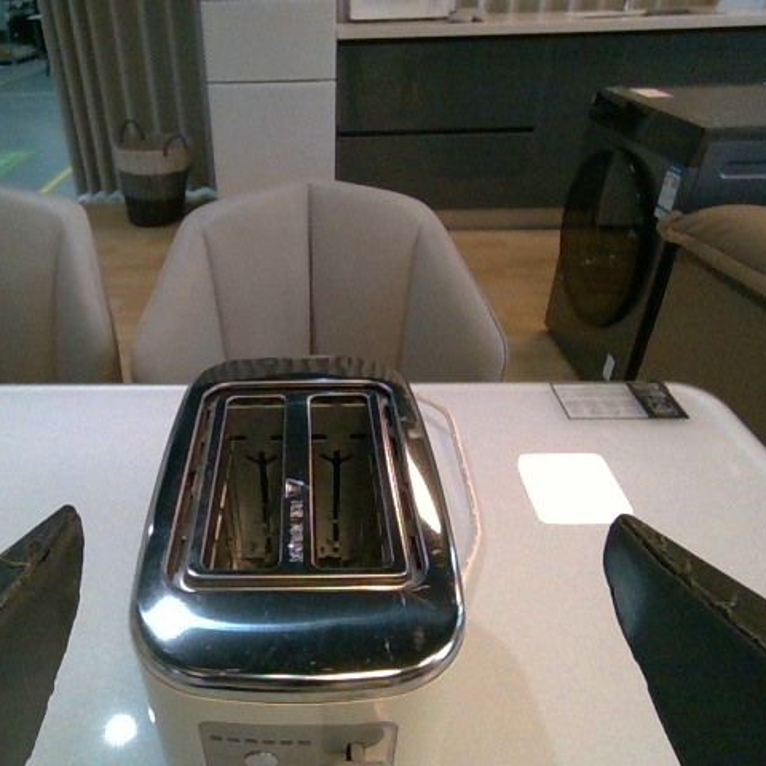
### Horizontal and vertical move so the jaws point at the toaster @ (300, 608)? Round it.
0 centimetres left, 15 centimetres down

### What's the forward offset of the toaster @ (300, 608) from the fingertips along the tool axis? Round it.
Roughly 11 centimetres

